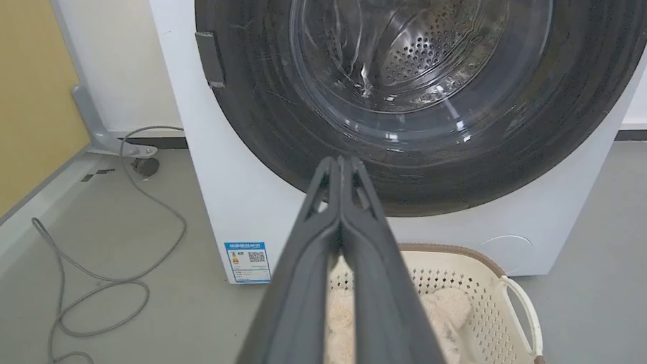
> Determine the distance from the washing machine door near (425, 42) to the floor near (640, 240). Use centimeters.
73.2
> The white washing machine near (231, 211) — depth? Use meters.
0.574
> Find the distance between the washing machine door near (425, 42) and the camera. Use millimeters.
442
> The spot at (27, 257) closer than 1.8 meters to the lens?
Yes
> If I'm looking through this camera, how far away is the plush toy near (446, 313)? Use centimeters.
54.0
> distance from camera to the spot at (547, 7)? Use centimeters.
36.5
